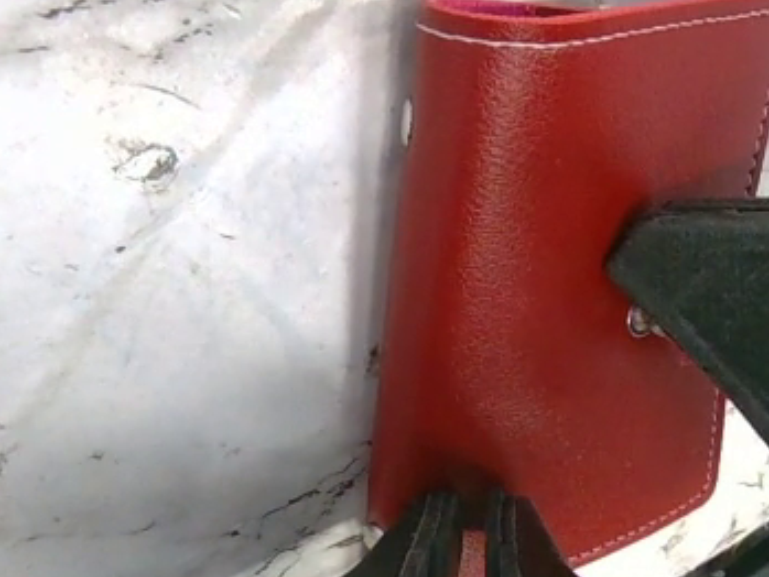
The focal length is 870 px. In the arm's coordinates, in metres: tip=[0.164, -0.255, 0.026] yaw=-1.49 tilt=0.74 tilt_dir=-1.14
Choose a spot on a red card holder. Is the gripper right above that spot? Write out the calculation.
Red card holder: at (560, 120)
Where the gripper would land: (472, 514)
Offset right in the image ≈ 0.016 m
Offset up in the image ≈ 0.066 m
Image right, in the arm's axes = (cos(yaw), sin(yaw)) = (cos(-1.49), sin(-1.49)) = (0.081, -0.997)
Image up, in the arm's axes = (-sin(yaw), cos(yaw)) = (0.997, 0.081)
Move = offset right · image right + offset up · image up = 0.016 · (0.081, -0.997) + 0.066 · (0.997, 0.081) = (0.067, -0.011) m
Goal = tip + move = (0.164, -0.255) + (0.067, -0.011) = (0.231, -0.266) m
Length of the move = √(0.067² + (-0.011)²) = 0.068 m
Lined up (within 0.02 m)? 0.068 ≥ 0.02, so no
